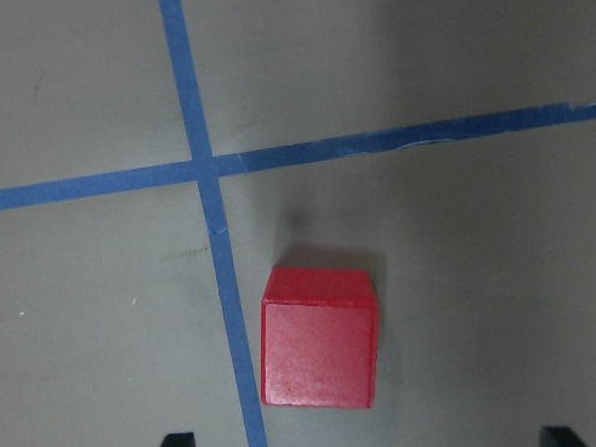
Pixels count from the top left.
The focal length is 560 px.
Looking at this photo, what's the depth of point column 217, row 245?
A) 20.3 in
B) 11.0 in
B)

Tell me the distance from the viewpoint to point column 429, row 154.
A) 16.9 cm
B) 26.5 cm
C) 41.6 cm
B)

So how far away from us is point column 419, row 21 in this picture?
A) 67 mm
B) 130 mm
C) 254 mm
C)

